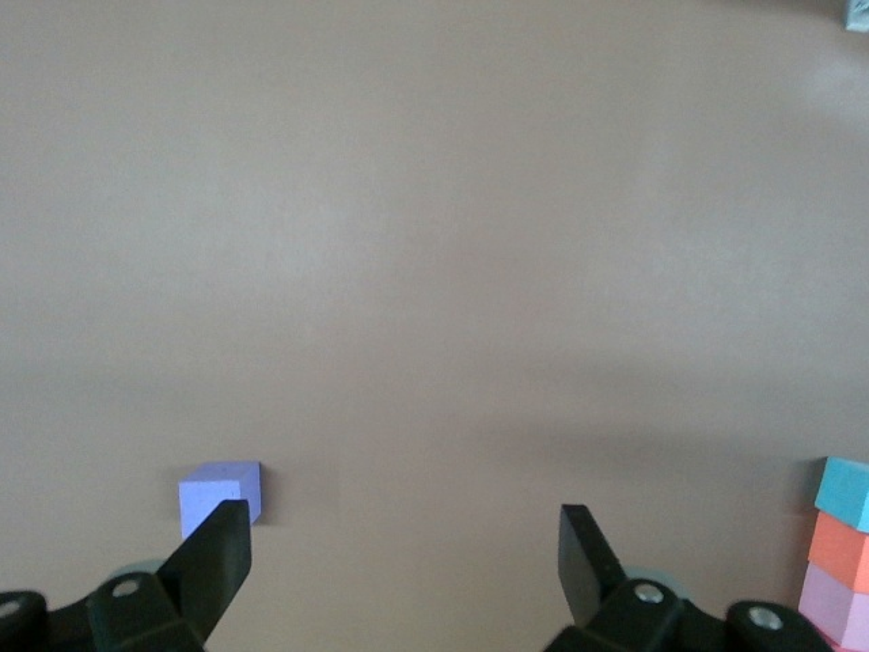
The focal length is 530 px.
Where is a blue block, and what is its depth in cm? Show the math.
Pixel: (843, 496)
Edge pixels: (841, 459), (841, 520)
Apparent span = 520 − 459 = 61 px
Physical span ≈ 6.3 cm
Depth = focal length × physical span / apparent span = 530 × 6.3 / 61 = 54.7 cm
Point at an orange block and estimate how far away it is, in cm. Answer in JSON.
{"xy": [839, 549], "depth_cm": 54.8}
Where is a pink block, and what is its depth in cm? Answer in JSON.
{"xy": [837, 610], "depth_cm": 54.3}
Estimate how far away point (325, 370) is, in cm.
57.4
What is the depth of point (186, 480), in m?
0.529
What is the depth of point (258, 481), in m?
0.578
